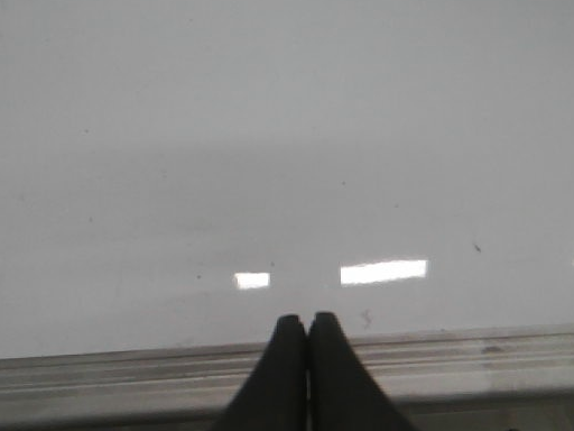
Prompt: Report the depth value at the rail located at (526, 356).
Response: approx. 17.1 cm

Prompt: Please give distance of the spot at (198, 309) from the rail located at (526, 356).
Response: approx. 10.3 cm

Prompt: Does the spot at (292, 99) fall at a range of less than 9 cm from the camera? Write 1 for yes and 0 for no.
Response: 0

